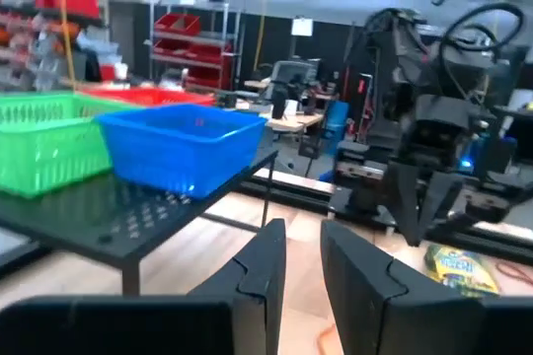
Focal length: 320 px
Prompt: The blue basket @ (x=181, y=146) is fixed in place; which horizontal direction should the green basket @ (x=30, y=141) be shifted to reach it?
Response: Right

Prompt: Would a 0.3 m advance along the gripper axis leave the fingertips short of the level of the blue basket @ (x=181, y=146)?
Response: Nope

